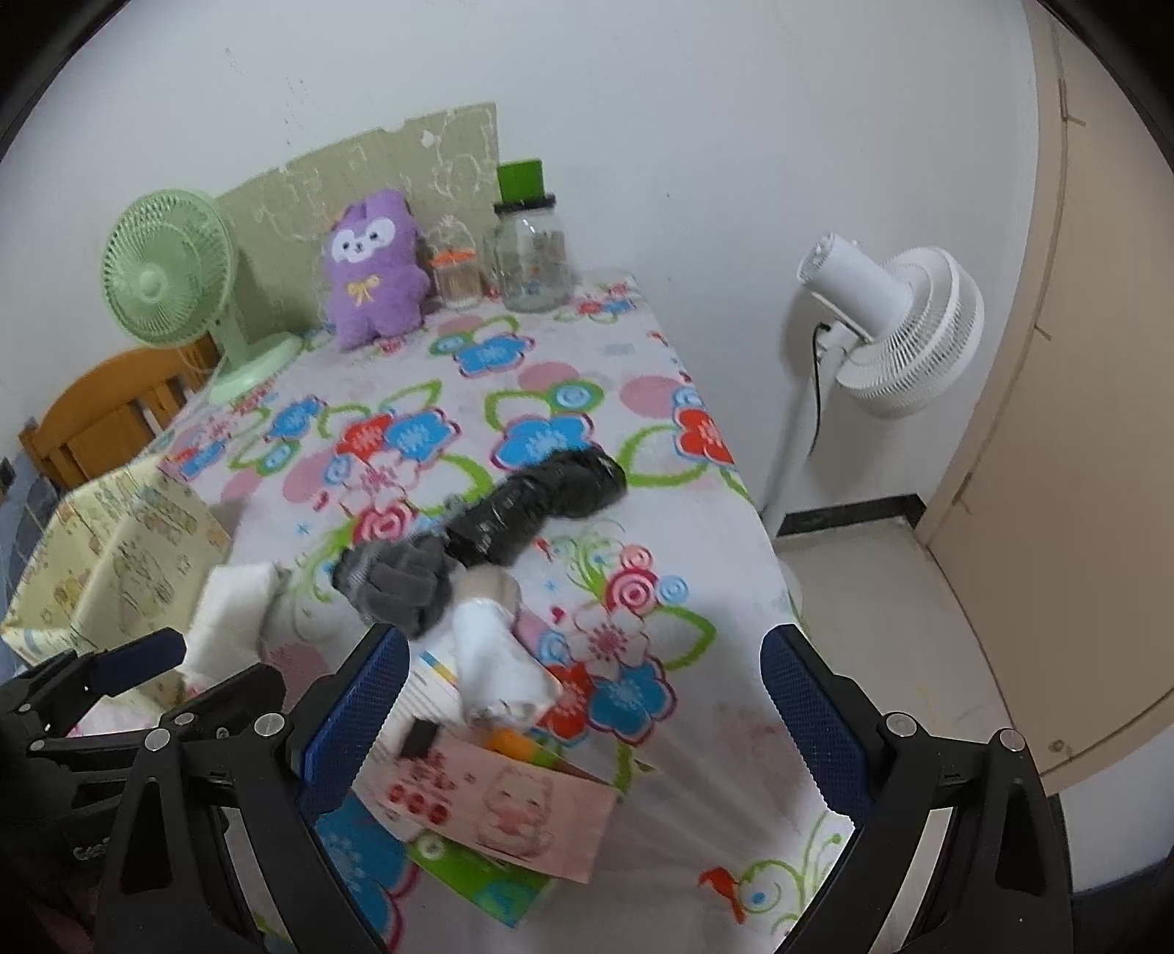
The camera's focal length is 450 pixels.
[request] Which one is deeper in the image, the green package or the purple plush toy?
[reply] The purple plush toy
